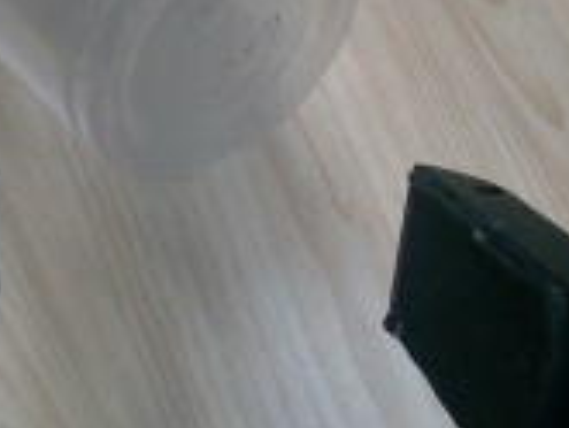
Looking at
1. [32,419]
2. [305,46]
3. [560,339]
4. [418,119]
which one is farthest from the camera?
[418,119]

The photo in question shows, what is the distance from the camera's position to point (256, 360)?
0.799 feet

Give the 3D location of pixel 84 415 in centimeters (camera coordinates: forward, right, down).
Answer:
(21.9, -6.0, 6.1)

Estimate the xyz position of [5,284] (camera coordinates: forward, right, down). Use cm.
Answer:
(21.3, -8.3, 2.1)

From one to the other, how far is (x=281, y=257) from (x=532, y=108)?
114 mm

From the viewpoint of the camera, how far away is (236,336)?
9.50 inches

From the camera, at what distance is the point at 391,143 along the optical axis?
0.271 metres

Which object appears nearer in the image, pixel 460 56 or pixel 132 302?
pixel 132 302

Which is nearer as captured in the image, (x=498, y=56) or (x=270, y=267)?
(x=270, y=267)

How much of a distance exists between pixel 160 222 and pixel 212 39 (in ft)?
0.441

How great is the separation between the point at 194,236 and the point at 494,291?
160mm

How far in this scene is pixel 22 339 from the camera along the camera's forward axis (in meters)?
0.214

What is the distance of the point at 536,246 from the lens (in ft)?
0.282

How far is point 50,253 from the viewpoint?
219 mm

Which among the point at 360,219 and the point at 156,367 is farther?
the point at 360,219

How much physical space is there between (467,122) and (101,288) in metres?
0.144

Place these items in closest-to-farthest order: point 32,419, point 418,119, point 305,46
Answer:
point 305,46 < point 32,419 < point 418,119

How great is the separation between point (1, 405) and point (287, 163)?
0.119 metres

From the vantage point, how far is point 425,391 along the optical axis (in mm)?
267

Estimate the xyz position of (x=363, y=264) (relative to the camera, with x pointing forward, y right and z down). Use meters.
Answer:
(0.262, 0.025, 0.016)

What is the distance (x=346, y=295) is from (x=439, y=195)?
162mm

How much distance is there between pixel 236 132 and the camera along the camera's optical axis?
0.402 ft

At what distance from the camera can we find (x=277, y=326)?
0.811 ft
